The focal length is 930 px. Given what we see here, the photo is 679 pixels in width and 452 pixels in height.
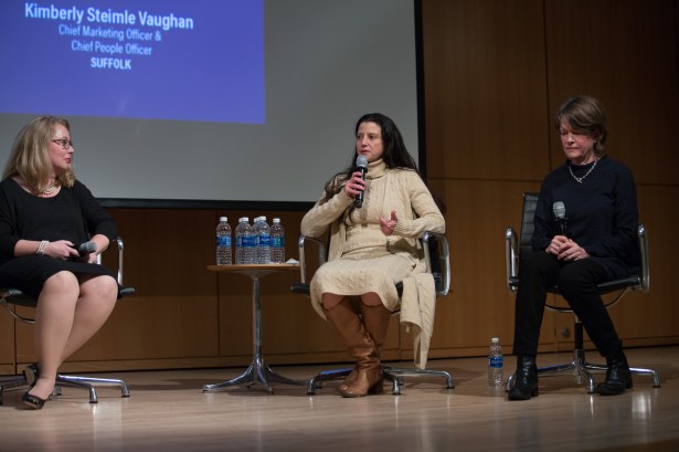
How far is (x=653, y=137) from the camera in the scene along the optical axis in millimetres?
6465

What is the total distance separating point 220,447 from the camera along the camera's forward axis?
2.57 m

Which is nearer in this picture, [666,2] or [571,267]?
[571,267]

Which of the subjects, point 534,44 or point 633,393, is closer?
point 633,393

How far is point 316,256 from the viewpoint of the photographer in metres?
5.65

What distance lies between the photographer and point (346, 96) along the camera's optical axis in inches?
209

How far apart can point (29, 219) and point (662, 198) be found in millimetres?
4444

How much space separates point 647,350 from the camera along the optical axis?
6.05m

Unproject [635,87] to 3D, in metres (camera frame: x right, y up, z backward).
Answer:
(2.05, 0.95, -6.42)

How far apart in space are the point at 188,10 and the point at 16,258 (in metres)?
1.85

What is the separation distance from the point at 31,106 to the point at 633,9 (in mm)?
4121

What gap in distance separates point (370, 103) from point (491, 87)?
1040 millimetres

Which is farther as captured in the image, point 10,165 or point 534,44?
point 534,44

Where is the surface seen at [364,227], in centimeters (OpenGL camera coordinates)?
(11, 0, -404)

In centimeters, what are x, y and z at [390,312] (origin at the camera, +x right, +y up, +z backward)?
(21, -36, -387)

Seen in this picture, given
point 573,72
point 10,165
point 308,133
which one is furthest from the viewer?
point 573,72

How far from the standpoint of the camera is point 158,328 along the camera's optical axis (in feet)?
17.4

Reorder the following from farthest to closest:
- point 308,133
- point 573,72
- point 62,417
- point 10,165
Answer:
point 573,72, point 308,133, point 10,165, point 62,417

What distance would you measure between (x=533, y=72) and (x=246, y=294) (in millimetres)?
2399

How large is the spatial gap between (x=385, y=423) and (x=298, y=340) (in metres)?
2.63

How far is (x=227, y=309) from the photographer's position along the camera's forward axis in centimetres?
543

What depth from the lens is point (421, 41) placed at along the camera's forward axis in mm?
5488

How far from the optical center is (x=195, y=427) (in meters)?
2.98
